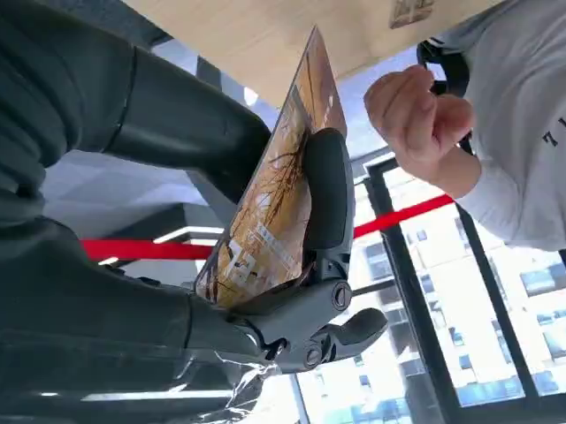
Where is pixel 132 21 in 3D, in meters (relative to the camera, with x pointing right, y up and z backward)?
(-0.470, 0.599, -1.235)

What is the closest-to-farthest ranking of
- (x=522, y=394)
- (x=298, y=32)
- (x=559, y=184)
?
(x=298, y=32), (x=559, y=184), (x=522, y=394)

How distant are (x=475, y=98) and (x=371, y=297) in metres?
2.561

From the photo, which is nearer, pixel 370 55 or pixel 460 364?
pixel 370 55

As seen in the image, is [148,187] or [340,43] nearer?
[340,43]

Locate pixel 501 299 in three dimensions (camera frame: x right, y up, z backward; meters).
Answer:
(1.561, -0.628, -2.599)

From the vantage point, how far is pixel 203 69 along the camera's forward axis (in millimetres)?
1328

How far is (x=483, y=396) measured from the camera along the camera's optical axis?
2615 mm

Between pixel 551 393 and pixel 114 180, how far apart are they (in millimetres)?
3108

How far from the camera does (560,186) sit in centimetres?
67.0

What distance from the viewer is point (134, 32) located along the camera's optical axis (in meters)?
1.284

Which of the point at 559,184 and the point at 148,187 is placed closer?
the point at 559,184

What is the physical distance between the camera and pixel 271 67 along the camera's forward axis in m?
0.491

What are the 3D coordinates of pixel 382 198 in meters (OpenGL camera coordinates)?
(0.845, 0.115, -3.185)

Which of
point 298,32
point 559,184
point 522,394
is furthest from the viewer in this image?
point 522,394

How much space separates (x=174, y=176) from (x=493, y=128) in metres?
2.039

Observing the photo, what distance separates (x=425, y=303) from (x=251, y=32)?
2.840m

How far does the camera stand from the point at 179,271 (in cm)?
304.5

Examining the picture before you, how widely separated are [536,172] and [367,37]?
0.453 meters

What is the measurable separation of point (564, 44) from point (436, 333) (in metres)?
2.561

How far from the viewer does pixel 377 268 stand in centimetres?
319.4

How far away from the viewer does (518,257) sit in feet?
8.619

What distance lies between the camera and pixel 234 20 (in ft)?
1.295
